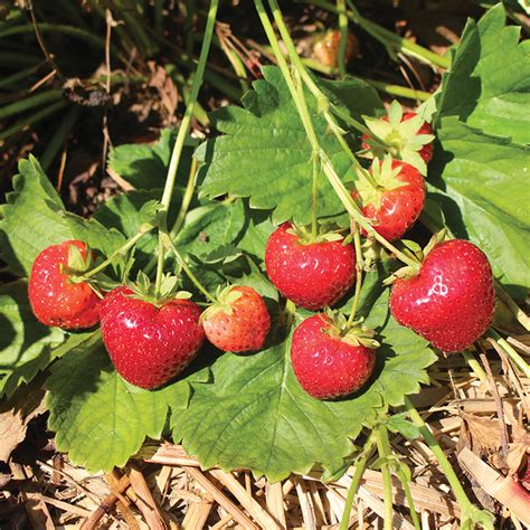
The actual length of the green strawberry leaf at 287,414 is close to 9cm.
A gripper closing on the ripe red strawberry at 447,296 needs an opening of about 3cm.
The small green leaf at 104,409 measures 4cm across.
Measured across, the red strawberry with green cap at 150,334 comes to 3cm.
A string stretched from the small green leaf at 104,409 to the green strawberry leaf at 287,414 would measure 6cm.
